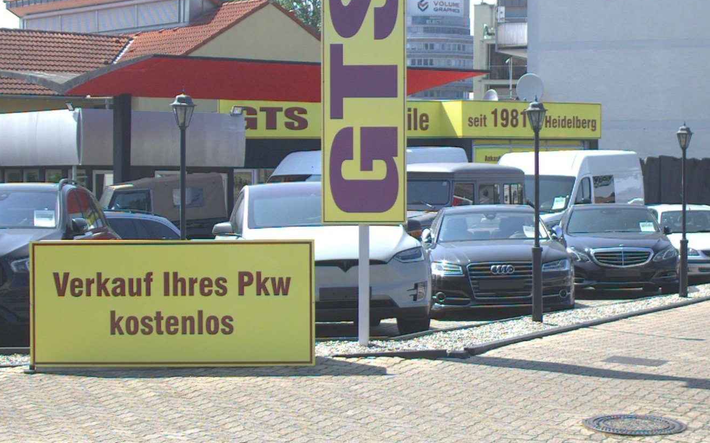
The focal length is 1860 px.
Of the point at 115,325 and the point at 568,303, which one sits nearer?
the point at 115,325

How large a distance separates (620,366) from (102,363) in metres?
4.32

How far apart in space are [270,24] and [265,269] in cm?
4229

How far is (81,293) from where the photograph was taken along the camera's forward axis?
15.5 metres

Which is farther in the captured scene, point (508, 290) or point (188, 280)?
point (508, 290)

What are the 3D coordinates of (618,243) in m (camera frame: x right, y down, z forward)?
(3.93, 0.33, 27.70)

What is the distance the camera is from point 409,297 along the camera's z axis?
18.3 meters

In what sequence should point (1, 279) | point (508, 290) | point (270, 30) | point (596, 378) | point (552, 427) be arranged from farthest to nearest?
point (270, 30) > point (508, 290) > point (1, 279) > point (596, 378) > point (552, 427)

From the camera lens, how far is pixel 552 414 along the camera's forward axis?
530 inches

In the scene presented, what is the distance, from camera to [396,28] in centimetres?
1615

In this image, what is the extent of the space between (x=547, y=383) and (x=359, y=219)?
2569mm

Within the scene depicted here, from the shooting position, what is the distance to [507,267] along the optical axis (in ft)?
74.7

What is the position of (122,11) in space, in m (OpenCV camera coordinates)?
(-7.96, -7.15, 63.68)

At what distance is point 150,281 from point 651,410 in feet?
14.7

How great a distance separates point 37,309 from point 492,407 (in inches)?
237

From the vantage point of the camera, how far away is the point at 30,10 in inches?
2703

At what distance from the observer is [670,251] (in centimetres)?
2763

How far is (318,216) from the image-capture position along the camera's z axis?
771 inches

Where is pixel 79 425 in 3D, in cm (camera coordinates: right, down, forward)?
(-194, 143, 1310)

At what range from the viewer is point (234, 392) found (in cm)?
1441

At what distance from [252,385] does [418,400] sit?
4.92 ft

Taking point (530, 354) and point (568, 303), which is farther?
point (568, 303)

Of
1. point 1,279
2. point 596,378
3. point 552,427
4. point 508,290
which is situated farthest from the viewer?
point 508,290
